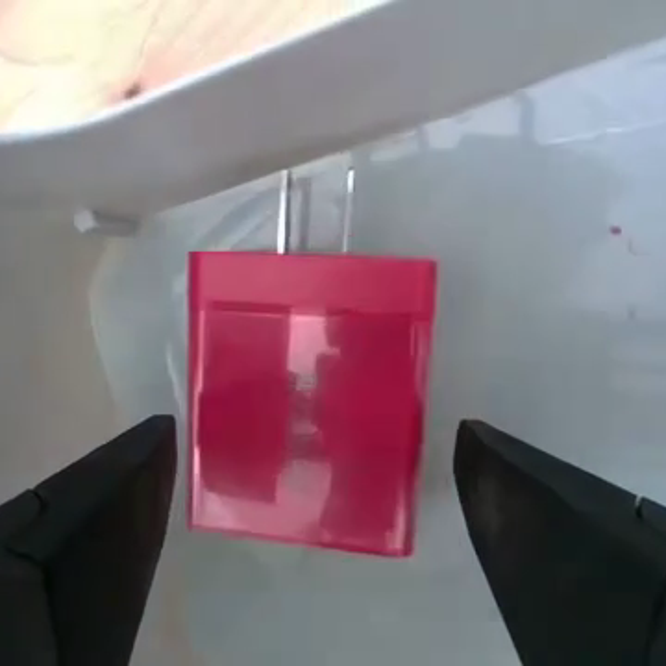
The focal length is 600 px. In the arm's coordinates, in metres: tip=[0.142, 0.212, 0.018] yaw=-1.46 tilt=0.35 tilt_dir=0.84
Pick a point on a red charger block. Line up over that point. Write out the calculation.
Red charger block: pixel (308, 396)
Spot straight below the gripper: (312, 443)
Offset right in the image: about -0.001 m
Offset up in the image: about 0.009 m
Image right, in the arm's axes = (cos(yaw), sin(yaw)) = (cos(-1.46), sin(-1.46)) = (0.111, -0.994)
Image up, in the arm's axes = (-sin(yaw), cos(yaw)) = (0.994, 0.111)
Move = offset right * image right + offset up * image up = -0.001 * (0.111, -0.994) + 0.009 * (0.994, 0.111) = (0.009, 0.002) m
Target = tip + move = (0.142, 0.212) + (0.009, 0.002) = (0.151, 0.214) m
Distance to move = sqrt(0.009^2 + 0.002^2) = 0.009 m
Lined up before moving (within 0.02 m)? 0.009 < 0.02, so yes
